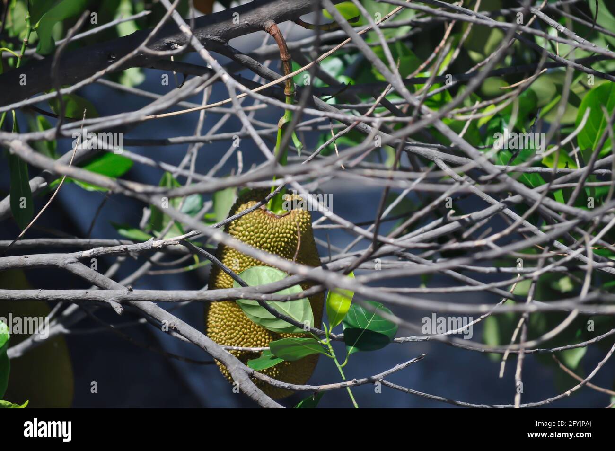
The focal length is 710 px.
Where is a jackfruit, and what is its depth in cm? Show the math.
Position in the image: (233, 315)
Opposite edges: (259, 387), (266, 190)
Span in the image = sqrt((266 - 259)^2 + (387 - 190)^2) = 197 px
True span ≈ 36.1 cm
Depth = focal length * true span / span in the image = 710 * 36.1 / 197 = 130.1 cm
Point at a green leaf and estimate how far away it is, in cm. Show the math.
Position in the image: (282, 307)
Opposite edges: (240, 272), (304, 331)
Span in the image = sqrt((304 - 240)^2 + (331 - 272)^2) = 87 px
True span ≈ 14.2 cm
Depth = focal length * true span / span in the image = 710 * 14.2 / 87 = 115.9 cm
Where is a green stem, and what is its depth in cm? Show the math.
Position in the image: (282, 160)
Opposite edges: (276, 213), (288, 96)
Span in the image = sqrt((288 - 276)^2 + (213 - 96)^2) = 118 px
True span ≈ 20.4 cm
Depth = focal length * true span / span in the image = 710 * 20.4 / 118 = 122.7 cm
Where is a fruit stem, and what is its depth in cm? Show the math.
Position in the image: (285, 119)
Opposite edges: (276, 25), (282, 213)
Span in the image = sqrt((282 - 276)^2 + (213 - 25)^2) = 188 px
True span ≈ 30.9 cm
Depth = focal length * true span / span in the image = 710 * 30.9 / 188 = 116.7 cm
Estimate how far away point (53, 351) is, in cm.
167.7
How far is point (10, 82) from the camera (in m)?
1.096
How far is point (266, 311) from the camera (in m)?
1.170
